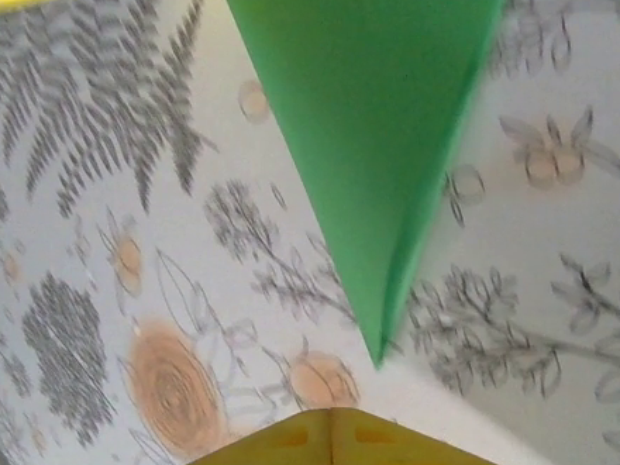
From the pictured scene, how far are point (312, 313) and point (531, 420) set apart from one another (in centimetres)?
5.0

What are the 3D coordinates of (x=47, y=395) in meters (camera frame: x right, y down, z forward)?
(-0.101, 0.063, 0.214)

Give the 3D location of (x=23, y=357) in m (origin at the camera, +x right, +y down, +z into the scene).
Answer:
(-0.114, 0.050, 0.222)

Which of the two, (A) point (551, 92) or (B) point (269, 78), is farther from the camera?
(B) point (269, 78)

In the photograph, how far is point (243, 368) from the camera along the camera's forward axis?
0.461 feet

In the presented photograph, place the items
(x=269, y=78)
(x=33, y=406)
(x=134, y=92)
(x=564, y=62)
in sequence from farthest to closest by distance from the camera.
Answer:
1. (x=33, y=406)
2. (x=134, y=92)
3. (x=269, y=78)
4. (x=564, y=62)

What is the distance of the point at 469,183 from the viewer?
0.095 metres

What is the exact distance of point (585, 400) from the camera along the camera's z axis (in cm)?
8.9

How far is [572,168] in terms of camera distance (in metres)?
0.084

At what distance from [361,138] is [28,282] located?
156 mm

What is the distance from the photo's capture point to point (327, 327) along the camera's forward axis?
0.121 metres

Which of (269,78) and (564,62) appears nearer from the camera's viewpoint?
(564,62)

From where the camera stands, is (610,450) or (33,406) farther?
(33,406)

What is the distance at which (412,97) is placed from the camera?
0.323ft

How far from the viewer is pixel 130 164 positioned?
0.508 ft

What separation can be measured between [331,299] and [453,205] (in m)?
0.035

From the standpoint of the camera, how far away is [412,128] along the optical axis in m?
0.099

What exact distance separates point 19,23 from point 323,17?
123 mm

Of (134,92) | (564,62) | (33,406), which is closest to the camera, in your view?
(564,62)

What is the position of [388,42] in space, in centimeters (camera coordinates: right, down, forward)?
(1.4, -3.4, 9.9)

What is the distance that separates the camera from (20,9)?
0.176 m

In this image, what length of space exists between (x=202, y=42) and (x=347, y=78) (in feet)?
0.140

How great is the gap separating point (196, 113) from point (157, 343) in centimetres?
6.9
